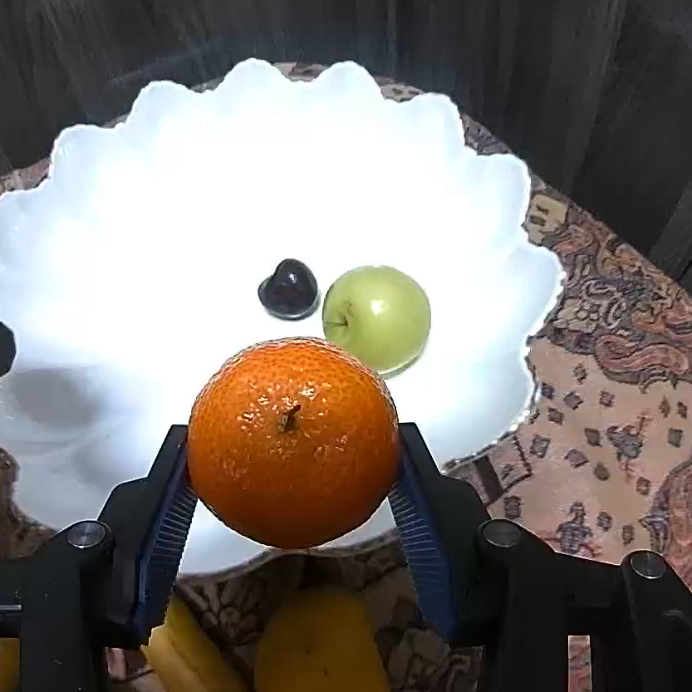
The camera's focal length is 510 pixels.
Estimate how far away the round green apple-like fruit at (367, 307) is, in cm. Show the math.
Physical span ≈ 4.8 cm
Endpoints: (332, 284), (425, 346)
Apparent span = √((425 - 332)² + (346 - 284)²) = 112 px
Distance from the camera = focal length × physical span / apparent span = 510 × 4.8 / 112 = 21.9 cm
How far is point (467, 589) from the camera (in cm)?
6.4
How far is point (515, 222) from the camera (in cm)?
21.8
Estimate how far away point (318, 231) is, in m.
0.29
